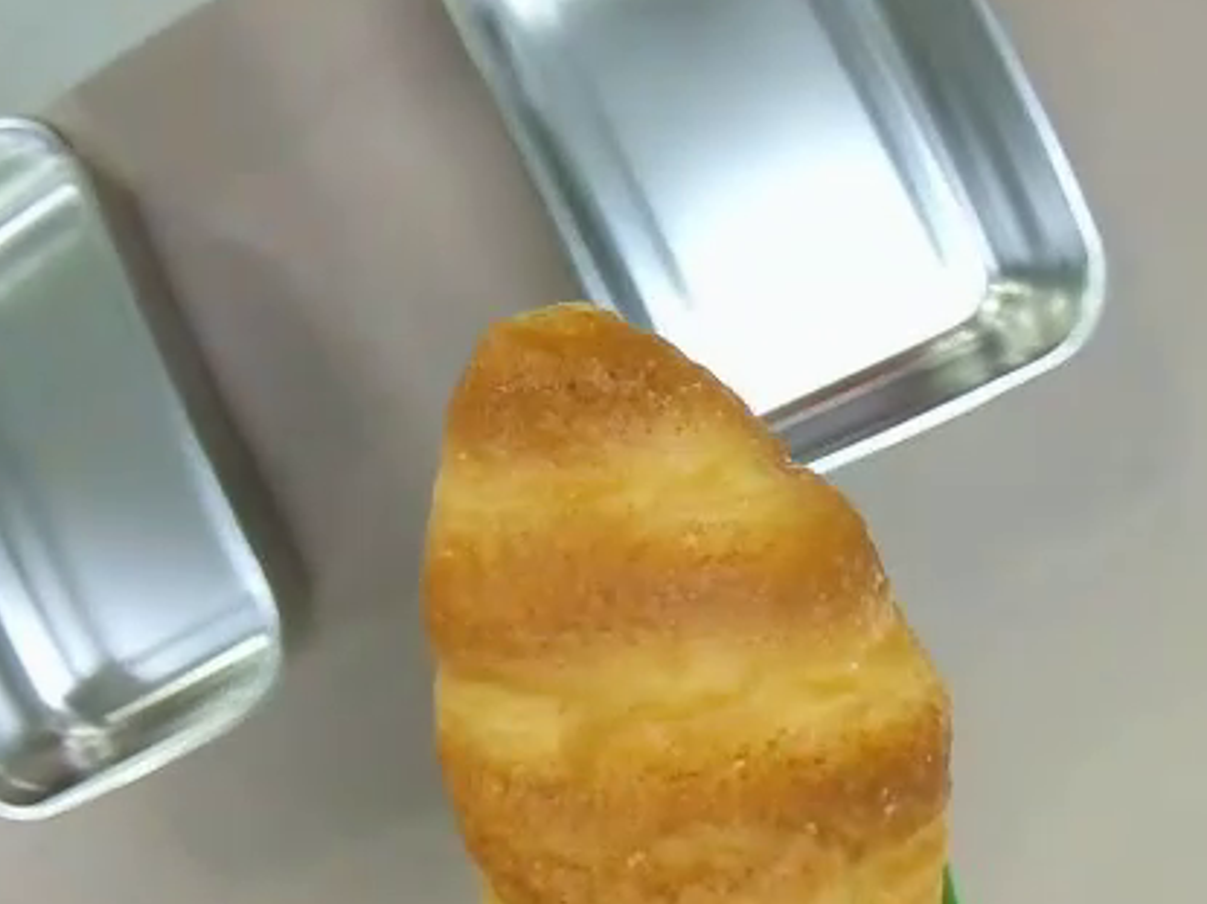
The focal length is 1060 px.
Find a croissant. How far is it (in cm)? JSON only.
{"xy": [684, 754], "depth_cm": 9.9}
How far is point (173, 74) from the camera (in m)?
0.282
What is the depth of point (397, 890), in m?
0.340
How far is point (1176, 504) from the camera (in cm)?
32.2
